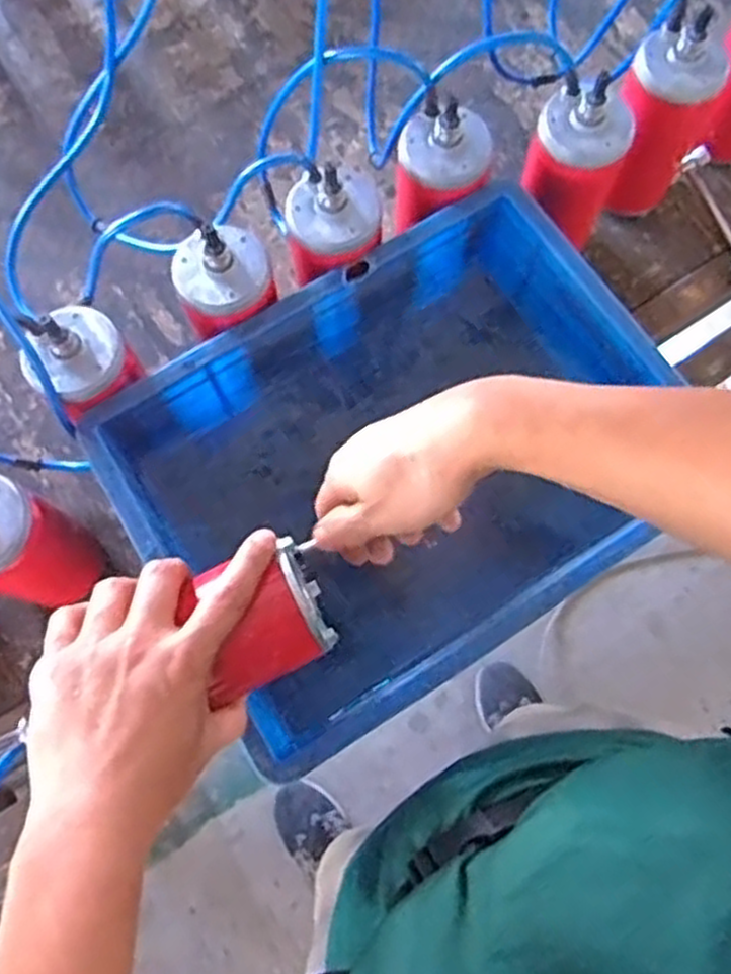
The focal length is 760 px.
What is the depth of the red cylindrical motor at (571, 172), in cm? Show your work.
Endpoints: (608, 77), (548, 216)
Physical size ~ 13.3 cm
Apparent size = sqrt((608 - 548)**2 + (216 - 77)**2) = 151 px
Depth = focal length * physical size / apparent size = 760 * 13.3 / 151 = 66.9 cm
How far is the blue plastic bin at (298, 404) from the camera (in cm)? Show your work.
Endpoints: (145, 560), (594, 271)
Physical size ~ 43.1 cm
Apparent size = sqrt((594 - 145)**2 + (560 - 271)**2) = 534 px
Depth = focal length * physical size / apparent size = 760 * 43.1 / 534 = 61.3 cm
